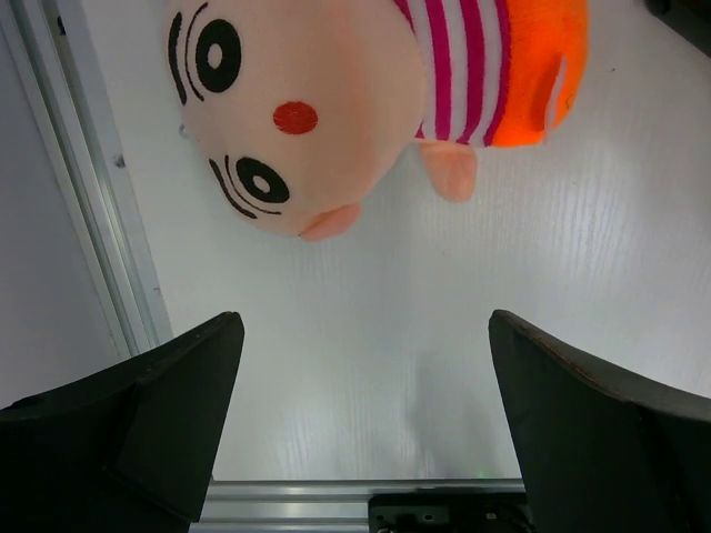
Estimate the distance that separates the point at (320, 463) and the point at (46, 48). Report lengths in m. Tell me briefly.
Estimated: 0.336 m.

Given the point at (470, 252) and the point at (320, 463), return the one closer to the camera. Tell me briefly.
Going with the point at (470, 252).

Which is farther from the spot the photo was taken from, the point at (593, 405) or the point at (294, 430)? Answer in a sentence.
The point at (294, 430) lies farther out.

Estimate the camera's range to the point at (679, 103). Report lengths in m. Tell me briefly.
Depth: 0.223 m.

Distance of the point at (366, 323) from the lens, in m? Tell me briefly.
Maybe 0.290 m.

